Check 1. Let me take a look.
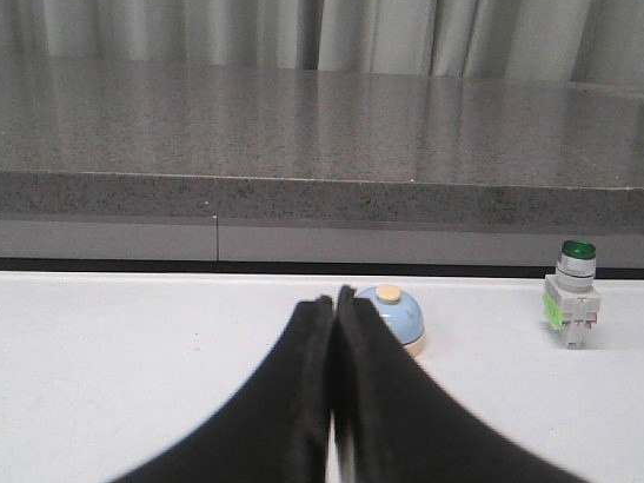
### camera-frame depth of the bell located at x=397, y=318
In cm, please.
43.0 centimetres

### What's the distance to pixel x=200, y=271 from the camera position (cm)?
55.3 centimetres

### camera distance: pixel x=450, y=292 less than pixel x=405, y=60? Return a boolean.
true

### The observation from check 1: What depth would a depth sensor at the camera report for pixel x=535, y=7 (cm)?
112.0 centimetres

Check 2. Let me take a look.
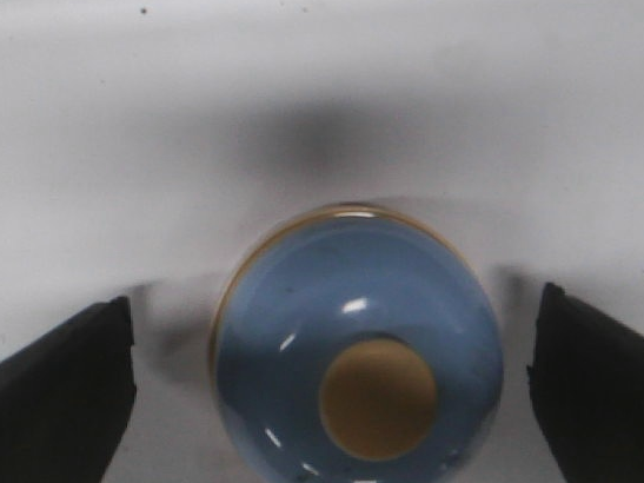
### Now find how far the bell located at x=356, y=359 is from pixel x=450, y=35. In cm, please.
8.7 centimetres

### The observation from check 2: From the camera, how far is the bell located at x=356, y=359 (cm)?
10.1 centimetres

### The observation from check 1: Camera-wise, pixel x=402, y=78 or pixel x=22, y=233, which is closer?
pixel x=22, y=233

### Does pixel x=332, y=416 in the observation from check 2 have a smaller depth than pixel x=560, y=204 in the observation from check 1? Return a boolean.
true

